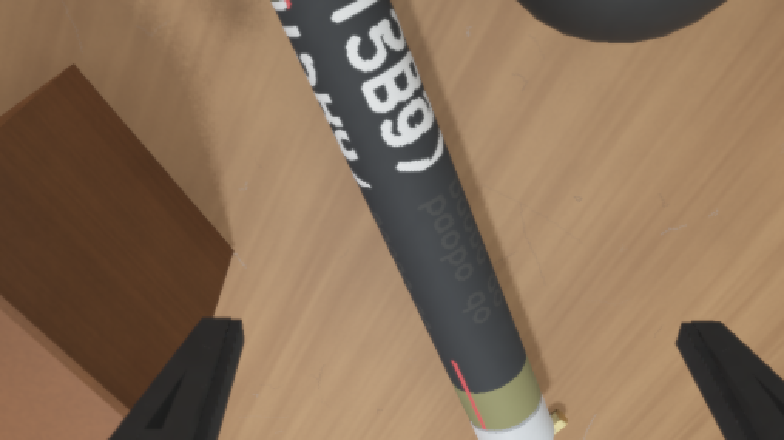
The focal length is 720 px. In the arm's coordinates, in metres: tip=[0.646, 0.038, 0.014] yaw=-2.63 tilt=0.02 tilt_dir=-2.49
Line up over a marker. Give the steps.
Marker: at (402, 164)
Going straight down, the gripper lands at: (443, 226)
Error right in the picture ≈ -0.008 m
Error up in the picture ≈ 0.012 m
Picture right, in the arm's axes = (cos(yaw), sin(yaw)) = (cos(-2.63), sin(-2.63)) = (-0.872, -0.490)
Picture up, in the arm's axes = (-sin(yaw), cos(yaw)) = (0.490, -0.872)
Move = error right × picture right + error up × picture up = -0.008 × (-0.872, -0.490) + 0.012 × (0.490, -0.872) = (0.013, -0.007) m
Goal = tip + move = (0.646, 0.038) + (0.013, -0.007) = (0.659, 0.031) m
Length of the move = √(0.013² + (-0.007)²) = 0.015 m
Lined up to begin with (within 0.02 m)? 0.015 < 0.02, so yes
